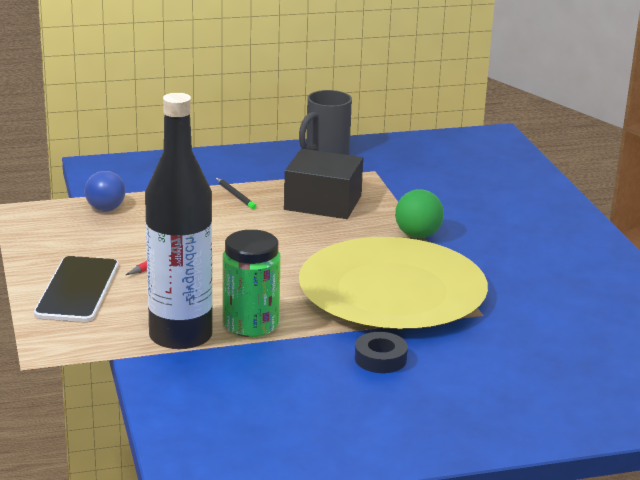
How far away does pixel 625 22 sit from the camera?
4.55 metres

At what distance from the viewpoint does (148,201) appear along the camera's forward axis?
61.46 inches

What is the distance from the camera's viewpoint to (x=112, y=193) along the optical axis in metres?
1.92

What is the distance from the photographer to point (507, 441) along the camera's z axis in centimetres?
148.6

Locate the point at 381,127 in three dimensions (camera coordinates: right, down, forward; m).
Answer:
(0.106, -0.195, 2.400)

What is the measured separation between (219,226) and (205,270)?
0.32 meters

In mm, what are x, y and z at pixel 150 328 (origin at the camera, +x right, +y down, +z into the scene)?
(-201, 105, 1642)

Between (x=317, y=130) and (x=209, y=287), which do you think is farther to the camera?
(x=317, y=130)

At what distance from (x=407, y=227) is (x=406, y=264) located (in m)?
0.07

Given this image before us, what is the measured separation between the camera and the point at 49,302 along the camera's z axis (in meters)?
1.70

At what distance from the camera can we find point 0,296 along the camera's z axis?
3.55 metres

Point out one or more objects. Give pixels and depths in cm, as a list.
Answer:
- pen [237, 194]: 199.4 cm

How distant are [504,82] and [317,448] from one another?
372.1 centimetres

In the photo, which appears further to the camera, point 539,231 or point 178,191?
point 539,231

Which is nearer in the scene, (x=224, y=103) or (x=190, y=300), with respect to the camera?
(x=190, y=300)

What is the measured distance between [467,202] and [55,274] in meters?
0.61

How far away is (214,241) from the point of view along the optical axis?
1878 millimetres

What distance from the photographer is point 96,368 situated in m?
2.47
